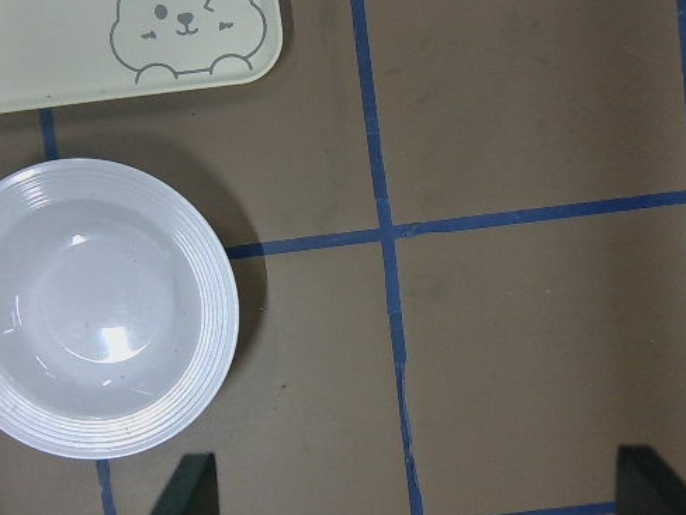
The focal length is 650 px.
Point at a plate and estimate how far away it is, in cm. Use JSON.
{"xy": [87, 306], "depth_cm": 49.9}
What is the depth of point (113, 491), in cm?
52.1
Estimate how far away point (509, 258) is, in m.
0.497
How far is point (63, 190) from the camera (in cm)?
46.5
